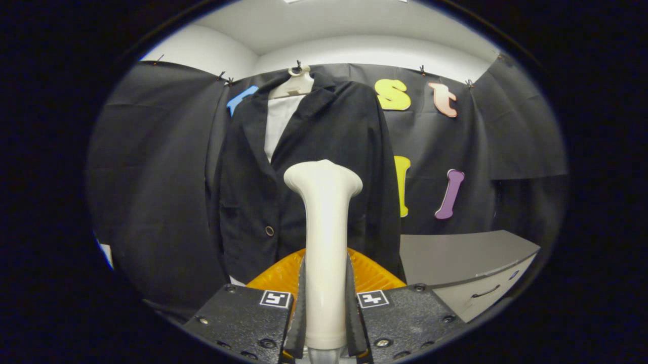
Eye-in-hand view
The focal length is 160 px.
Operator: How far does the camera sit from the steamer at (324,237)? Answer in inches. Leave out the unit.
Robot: 4.6
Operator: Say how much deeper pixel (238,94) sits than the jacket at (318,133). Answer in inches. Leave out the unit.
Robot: 20.9
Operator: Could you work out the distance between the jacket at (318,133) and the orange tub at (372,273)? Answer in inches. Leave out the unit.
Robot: 11.6
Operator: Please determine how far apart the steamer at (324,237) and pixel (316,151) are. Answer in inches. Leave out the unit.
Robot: 9.0
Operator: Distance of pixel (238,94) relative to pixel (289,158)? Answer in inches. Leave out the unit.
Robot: 40.2
